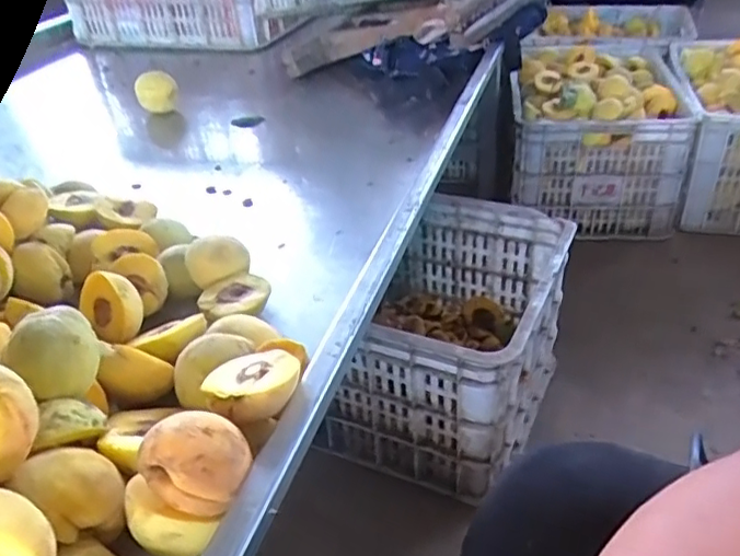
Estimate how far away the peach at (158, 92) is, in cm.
109.6
